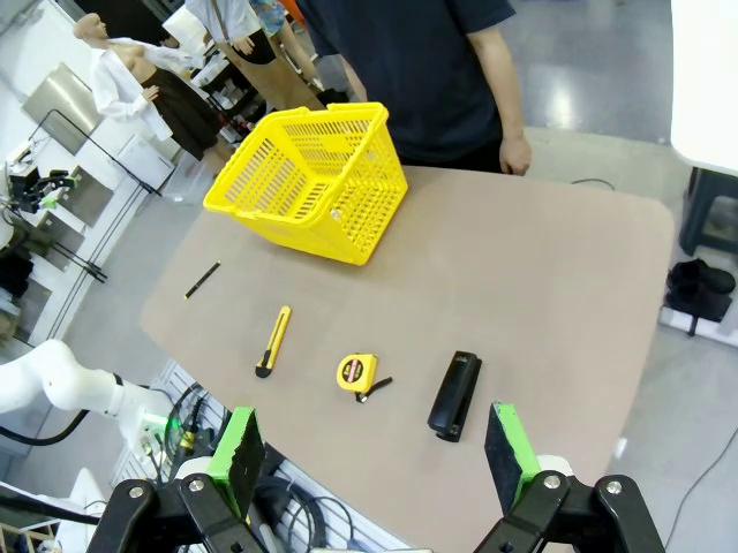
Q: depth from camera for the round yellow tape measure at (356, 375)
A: Approximately 63.3 centimeters
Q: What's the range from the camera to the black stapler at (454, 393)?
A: Approximately 51.8 centimeters
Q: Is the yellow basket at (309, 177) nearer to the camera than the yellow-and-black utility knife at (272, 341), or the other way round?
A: The yellow-and-black utility knife
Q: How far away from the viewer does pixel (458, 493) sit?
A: Approximately 49.0 centimeters
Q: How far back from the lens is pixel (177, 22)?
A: Approximately 196.7 centimeters
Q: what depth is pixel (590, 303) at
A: Approximately 52.3 centimeters
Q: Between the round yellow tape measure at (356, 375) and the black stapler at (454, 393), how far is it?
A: Approximately 17.2 centimeters
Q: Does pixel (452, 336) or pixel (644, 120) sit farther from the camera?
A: Pixel (644, 120)
